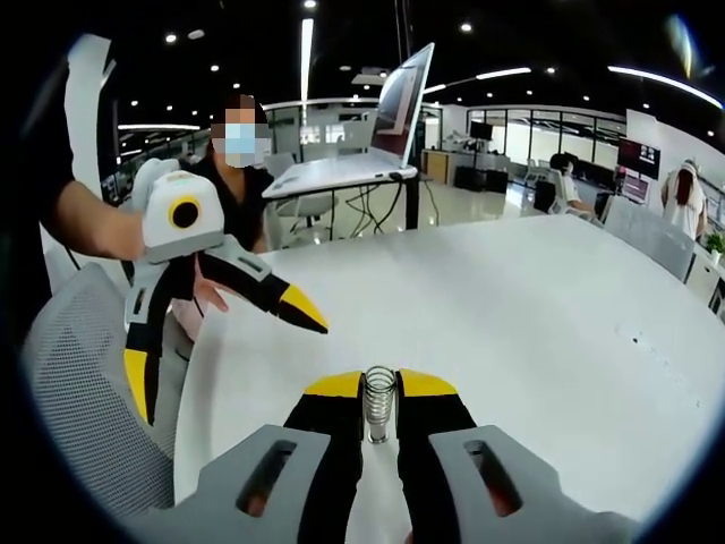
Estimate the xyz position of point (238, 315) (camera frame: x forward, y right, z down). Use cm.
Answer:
(29.8, -18.9, 6.7)

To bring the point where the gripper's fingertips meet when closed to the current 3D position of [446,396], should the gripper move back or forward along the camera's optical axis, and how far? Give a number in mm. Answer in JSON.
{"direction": "back", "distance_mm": 46}

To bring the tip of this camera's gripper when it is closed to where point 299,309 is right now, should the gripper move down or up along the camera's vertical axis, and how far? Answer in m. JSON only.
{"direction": "up", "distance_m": 0.029}

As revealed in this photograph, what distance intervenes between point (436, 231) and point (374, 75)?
16.988 ft

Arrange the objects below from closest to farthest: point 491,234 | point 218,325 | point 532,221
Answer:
point 218,325
point 491,234
point 532,221

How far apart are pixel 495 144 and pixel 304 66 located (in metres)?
4.66

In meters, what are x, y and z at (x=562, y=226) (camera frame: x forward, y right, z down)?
(0.625, 0.651, -0.145)

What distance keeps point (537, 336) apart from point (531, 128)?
6.12 metres

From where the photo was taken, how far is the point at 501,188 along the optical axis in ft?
13.96

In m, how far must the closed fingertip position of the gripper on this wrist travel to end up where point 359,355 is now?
0.12

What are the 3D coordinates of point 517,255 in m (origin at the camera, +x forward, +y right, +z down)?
(0.437, 0.302, -0.027)

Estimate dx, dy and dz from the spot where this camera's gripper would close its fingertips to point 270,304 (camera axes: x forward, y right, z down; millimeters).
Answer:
(53, -86, -33)

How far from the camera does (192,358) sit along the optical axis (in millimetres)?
221

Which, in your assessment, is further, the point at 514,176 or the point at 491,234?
the point at 514,176

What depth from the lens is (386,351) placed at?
0.25 m

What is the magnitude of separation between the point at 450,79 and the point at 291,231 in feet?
16.29

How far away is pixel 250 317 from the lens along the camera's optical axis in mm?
294

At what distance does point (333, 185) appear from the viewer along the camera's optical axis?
0.38 m

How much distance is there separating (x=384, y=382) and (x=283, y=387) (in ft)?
0.47

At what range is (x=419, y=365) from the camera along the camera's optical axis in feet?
0.75

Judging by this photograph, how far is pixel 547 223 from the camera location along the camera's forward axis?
63.1 cm

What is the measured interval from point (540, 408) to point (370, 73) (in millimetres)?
5608

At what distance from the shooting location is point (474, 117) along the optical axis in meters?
4.85

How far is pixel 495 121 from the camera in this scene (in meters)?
4.58

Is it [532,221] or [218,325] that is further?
[532,221]

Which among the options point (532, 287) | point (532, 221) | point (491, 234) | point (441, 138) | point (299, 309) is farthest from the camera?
point (441, 138)
